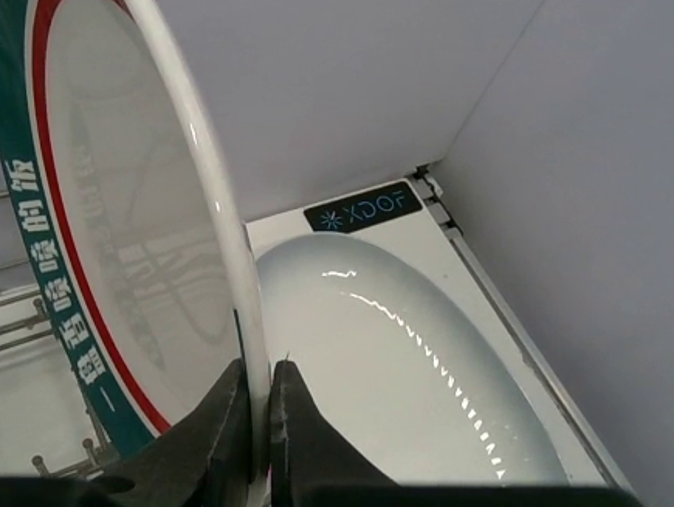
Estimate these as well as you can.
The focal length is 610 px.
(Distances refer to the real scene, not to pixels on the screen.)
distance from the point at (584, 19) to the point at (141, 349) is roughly thirty-nine centimetres
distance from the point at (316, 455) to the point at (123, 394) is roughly seventeen centimetres
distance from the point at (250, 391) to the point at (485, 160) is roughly forty-seven centimetres
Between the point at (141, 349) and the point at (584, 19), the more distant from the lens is the point at (584, 19).
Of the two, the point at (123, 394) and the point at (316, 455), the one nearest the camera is the point at (316, 455).
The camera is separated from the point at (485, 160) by fifty-six centimetres.
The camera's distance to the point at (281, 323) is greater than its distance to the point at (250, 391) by thirty-two centimetres.
